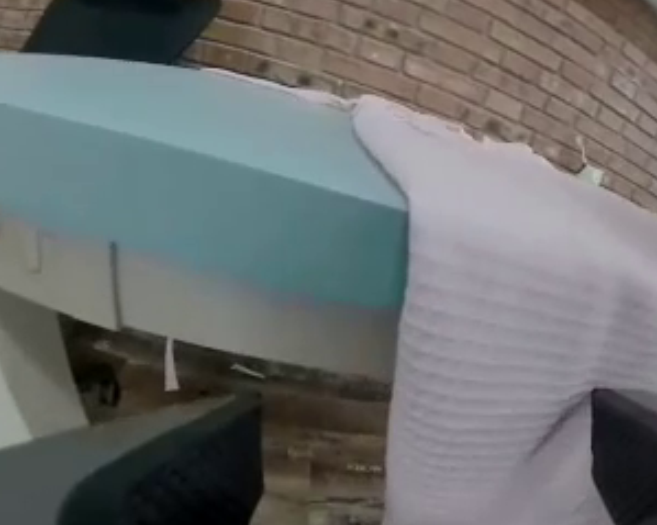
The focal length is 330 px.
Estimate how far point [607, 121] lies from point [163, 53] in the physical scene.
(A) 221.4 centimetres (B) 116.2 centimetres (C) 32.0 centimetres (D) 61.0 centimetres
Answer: (B)
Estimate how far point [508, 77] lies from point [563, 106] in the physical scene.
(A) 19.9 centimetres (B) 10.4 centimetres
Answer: (A)
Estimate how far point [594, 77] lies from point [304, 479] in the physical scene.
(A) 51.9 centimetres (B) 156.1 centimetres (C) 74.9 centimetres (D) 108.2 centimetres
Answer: (B)
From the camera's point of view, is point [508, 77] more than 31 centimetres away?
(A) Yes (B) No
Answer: (A)
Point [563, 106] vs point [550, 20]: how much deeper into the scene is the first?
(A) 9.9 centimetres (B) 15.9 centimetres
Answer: (A)
